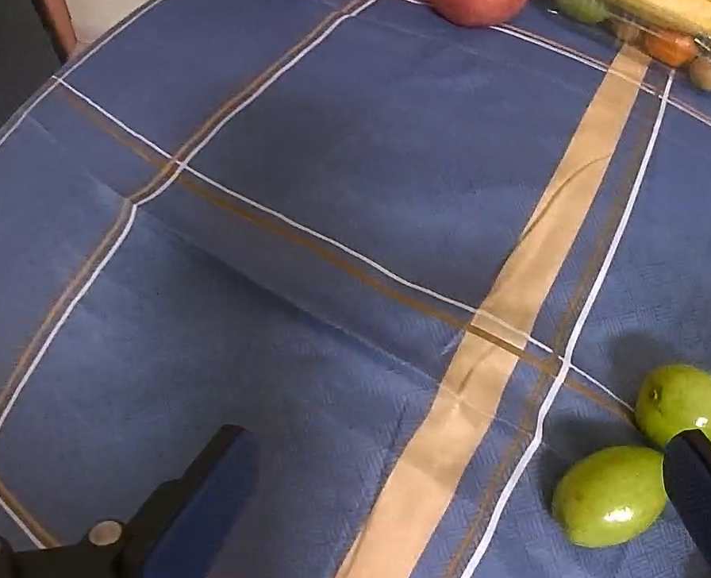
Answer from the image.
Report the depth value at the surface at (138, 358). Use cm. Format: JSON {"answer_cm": 21.7}
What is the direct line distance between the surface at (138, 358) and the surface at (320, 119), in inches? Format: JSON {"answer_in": 6.5}
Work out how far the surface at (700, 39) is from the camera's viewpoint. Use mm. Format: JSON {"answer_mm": 248}
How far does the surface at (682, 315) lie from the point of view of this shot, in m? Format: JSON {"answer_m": 0.199}
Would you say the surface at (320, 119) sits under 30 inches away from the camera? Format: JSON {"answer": true}
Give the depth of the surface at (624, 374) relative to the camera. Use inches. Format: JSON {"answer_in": 7.5}
